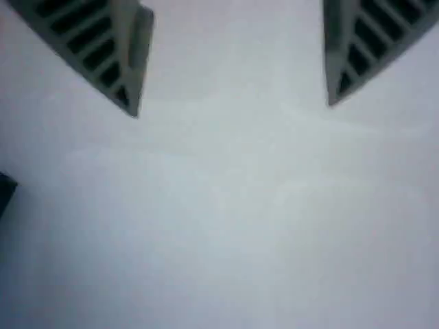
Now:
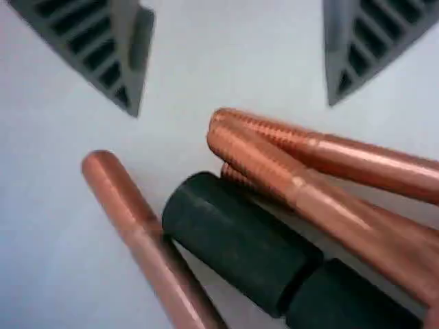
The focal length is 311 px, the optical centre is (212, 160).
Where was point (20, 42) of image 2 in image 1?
[269, 69]
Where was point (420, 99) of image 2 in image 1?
out of view
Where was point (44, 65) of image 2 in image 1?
[286, 80]
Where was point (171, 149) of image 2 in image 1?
[391, 120]
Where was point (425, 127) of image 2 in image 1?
out of view
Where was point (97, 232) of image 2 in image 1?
[339, 212]
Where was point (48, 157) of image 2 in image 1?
[294, 151]
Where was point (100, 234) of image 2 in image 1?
[342, 212]
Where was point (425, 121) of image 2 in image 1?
out of view
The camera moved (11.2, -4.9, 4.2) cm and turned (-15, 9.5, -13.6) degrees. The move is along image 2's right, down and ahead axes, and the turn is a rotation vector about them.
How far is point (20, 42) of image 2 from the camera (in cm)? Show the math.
In image 1: (269, 69)
Lens distortion: small
With the camera's turn undone = (269, 69) rotated by (15, -9.5, 13.6) degrees = (252, -13)
Disparity in x = 252 - 20 = 232 px
Pixels from centre = 252 - 212 = 40 px
Depth = (focal length × move right - pixels from centre × move ahead) / disparity = (311 × 11.2 - 40 × 4.2) / 232 = (3483.2 - 168) / 232 = 3315.2 / 232 = 14.3 cm
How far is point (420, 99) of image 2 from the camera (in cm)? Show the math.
In image 1: out of view, so can't triangulate
Depth ≈ 16.2 cm
